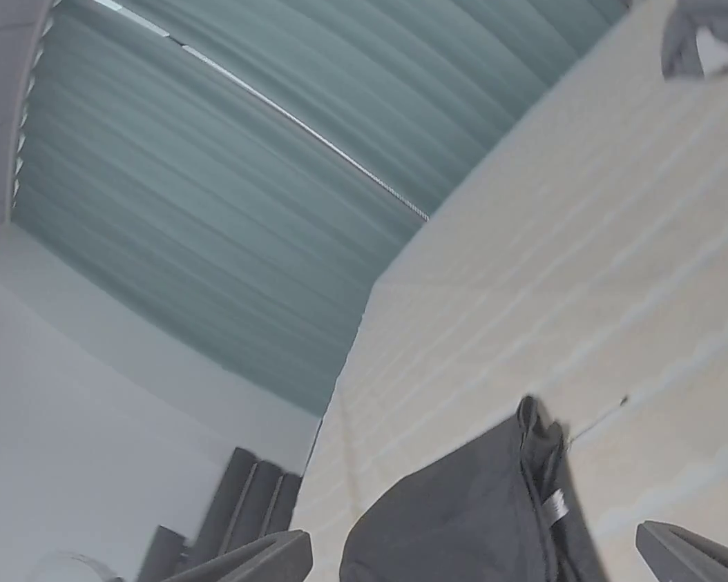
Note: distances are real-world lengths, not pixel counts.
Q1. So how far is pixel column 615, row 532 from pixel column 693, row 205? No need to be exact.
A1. 293 mm

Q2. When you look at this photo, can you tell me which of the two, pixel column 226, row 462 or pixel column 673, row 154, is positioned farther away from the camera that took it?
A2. pixel column 226, row 462

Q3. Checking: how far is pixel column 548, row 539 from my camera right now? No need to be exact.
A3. 175 mm

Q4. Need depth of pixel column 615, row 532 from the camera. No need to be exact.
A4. 147 mm

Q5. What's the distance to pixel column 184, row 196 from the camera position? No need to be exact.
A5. 1887 mm

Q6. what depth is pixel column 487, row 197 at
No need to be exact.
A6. 845 mm

